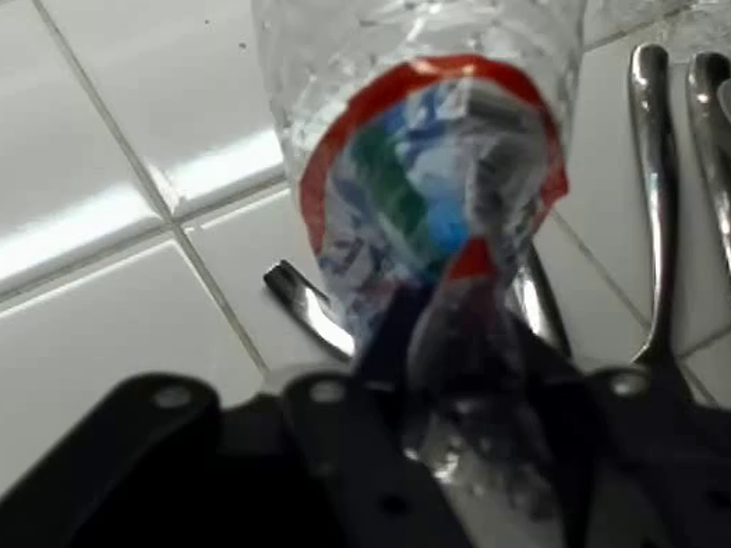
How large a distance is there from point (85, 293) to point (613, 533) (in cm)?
22.1

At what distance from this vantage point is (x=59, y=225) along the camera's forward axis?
308 mm

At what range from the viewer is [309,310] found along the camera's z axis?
0.305m

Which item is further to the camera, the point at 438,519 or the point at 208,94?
the point at 208,94

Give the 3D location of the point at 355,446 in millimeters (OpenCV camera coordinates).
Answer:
(-1, 18, 111)

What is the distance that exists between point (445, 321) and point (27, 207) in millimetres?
203

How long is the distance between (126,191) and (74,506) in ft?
0.743

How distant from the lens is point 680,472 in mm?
107

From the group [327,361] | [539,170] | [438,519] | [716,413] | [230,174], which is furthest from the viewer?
[230,174]

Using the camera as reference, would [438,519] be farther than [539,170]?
No

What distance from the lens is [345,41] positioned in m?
0.159

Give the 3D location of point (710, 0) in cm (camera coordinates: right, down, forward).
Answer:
(12.2, -9.8, 37.6)

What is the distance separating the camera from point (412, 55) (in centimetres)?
15.2

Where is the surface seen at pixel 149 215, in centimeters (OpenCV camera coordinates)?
(-6.8, -1.8, 31.5)

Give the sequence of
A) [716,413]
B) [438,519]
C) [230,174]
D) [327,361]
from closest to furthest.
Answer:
[438,519] < [716,413] < [327,361] < [230,174]

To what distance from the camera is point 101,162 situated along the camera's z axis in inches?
12.68

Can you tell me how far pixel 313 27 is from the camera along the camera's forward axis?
0.163 m

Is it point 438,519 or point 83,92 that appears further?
point 83,92

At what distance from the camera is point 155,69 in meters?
0.347

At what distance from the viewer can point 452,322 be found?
0.144 m

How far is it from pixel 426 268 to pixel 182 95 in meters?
0.216

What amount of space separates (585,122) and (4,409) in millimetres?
217

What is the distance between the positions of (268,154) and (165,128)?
0.117 feet
